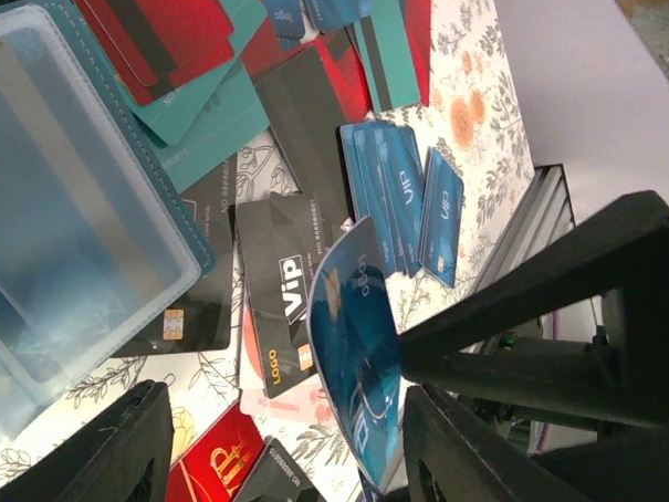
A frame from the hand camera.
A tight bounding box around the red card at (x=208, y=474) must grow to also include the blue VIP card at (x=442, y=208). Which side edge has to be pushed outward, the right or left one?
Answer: right
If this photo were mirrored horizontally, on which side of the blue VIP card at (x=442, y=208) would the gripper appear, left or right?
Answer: right
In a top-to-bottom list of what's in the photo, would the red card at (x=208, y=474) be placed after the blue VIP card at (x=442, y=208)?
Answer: yes
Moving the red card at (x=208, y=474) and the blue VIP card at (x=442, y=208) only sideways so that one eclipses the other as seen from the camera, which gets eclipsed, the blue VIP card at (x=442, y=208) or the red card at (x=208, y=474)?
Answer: the blue VIP card
